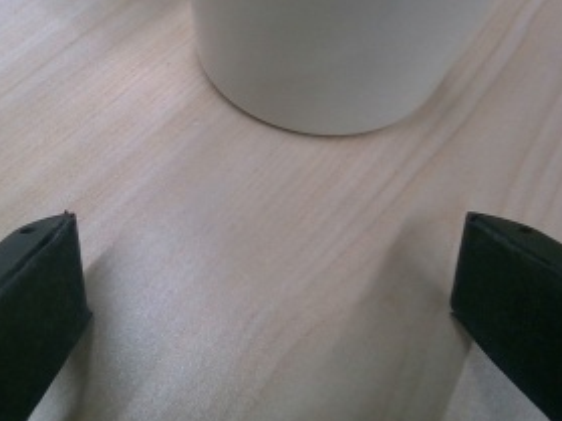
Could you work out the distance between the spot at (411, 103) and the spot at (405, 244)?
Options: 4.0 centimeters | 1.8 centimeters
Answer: 4.0 centimeters
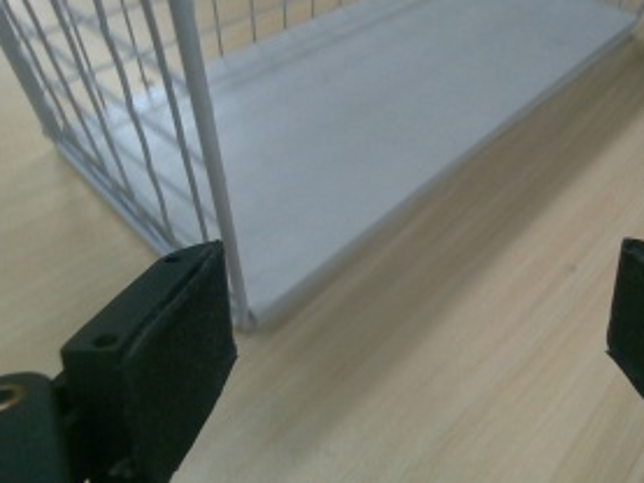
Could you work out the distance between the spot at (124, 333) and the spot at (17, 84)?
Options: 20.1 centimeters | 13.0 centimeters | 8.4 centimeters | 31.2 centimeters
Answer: 31.2 centimeters
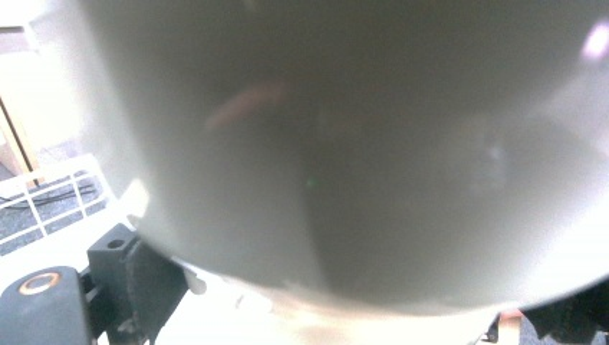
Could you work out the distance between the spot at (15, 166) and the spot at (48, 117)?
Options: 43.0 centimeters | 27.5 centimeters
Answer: 27.5 centimeters
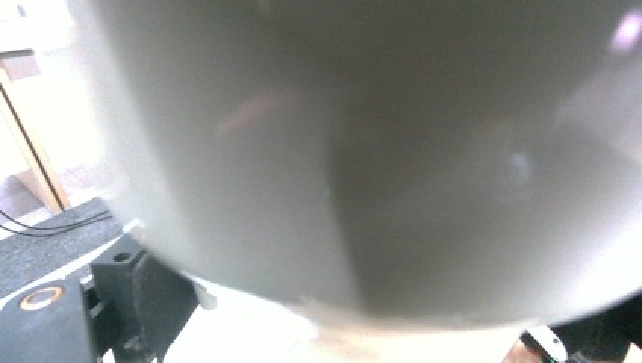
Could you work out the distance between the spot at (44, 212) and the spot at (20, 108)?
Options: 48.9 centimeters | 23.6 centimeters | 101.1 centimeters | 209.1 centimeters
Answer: 48.9 centimeters
